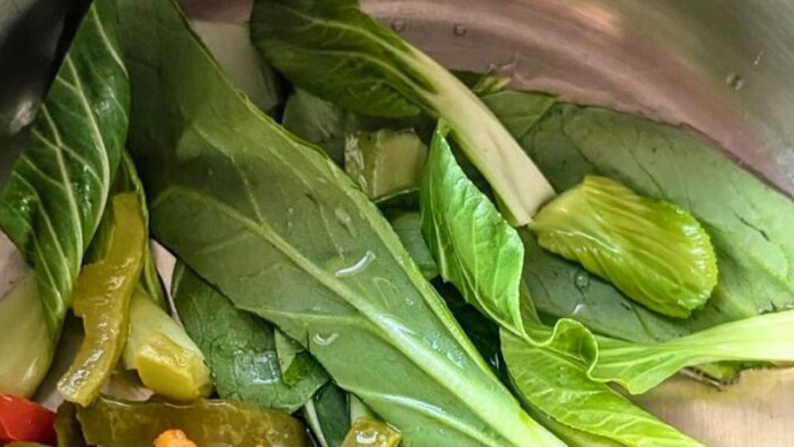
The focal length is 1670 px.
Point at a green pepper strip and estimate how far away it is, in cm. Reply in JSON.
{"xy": [194, 423], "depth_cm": 32.1}
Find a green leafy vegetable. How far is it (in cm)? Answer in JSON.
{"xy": [363, 299], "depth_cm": 32.1}
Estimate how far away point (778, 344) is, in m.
0.331
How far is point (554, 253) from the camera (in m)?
0.341
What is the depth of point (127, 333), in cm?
32.1
